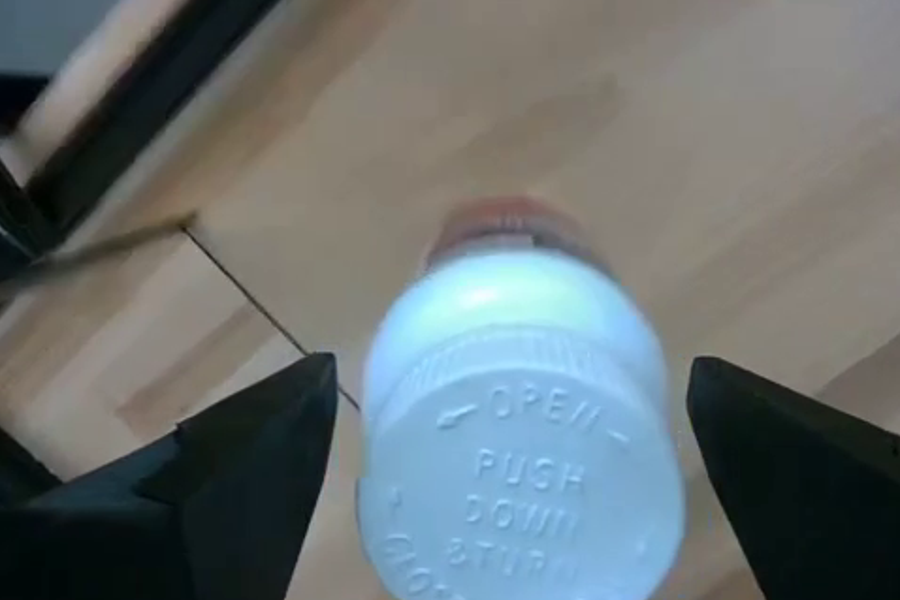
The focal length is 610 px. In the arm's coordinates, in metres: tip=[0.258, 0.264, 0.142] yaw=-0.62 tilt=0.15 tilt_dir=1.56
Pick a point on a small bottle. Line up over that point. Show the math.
Small bottle: pixel (524, 499)
Spot straight below the gripper: (527, 385)
Gap right in the image: about 0.000 m
Gap up in the image: about -0.010 m
Image right, in the arm's axes = (cos(yaw), sin(yaw)) = (cos(-0.62), sin(-0.62)) = (0.814, -0.581)
Image up, in the arm's axes = (-sin(yaw), cos(yaw)) = (0.581, 0.814)
Move = gap right * image right + gap up * image up = 0.000 * (0.814, -0.581) + (-0.010) * (0.581, 0.814) = (-0.006, -0.008) m
New position = tip + move = (0.258, 0.264) + (-0.006, -0.008) = (0.252, 0.256) m
Length of the move = sqrt((-0.006)^2 + (-0.008)^2) = 0.010 m
Lined up to begin with (within 0.02 m)? 0.010 < 0.02, so yes
